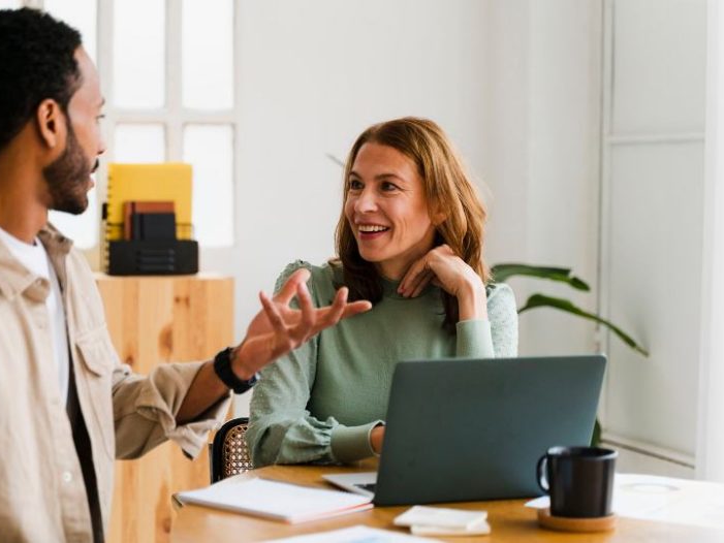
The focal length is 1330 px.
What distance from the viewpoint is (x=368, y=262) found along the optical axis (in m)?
2.77

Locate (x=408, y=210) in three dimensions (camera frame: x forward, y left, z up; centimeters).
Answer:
(275, -10, 13)

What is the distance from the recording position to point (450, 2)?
4.74 meters

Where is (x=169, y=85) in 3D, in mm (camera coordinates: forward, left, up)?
(4425, 642, 623)

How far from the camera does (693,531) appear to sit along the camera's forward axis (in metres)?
1.90

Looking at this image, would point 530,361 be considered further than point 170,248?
No

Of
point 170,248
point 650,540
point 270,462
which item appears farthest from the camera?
point 170,248

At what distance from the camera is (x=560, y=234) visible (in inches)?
184

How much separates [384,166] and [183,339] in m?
1.50

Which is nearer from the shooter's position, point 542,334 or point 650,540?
point 650,540

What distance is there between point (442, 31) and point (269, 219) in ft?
3.07

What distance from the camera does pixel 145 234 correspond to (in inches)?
161

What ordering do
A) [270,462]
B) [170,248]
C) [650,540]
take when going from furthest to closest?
1. [170,248]
2. [270,462]
3. [650,540]

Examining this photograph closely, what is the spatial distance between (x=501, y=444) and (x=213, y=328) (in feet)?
7.22

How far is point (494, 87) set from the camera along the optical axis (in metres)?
4.80

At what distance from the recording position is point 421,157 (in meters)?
2.78

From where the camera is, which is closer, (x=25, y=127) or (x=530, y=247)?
(x=25, y=127)

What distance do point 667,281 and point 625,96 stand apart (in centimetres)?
68

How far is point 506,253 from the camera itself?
472 centimetres

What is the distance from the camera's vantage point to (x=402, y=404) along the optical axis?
1.91 m

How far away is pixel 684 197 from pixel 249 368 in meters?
2.38

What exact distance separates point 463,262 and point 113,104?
2.04 meters

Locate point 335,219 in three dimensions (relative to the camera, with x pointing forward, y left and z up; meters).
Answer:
(4.58, 0.09, 0.18)
